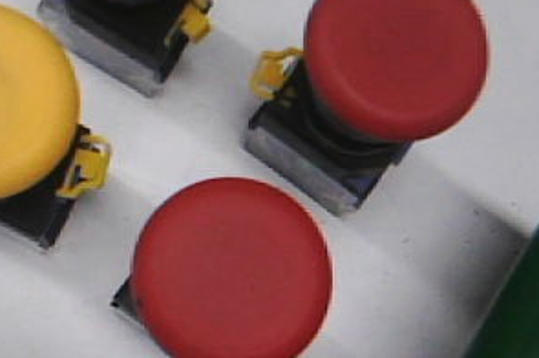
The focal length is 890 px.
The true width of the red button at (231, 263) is 3.7 centimeters.
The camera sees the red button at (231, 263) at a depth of 16.6 centimeters.
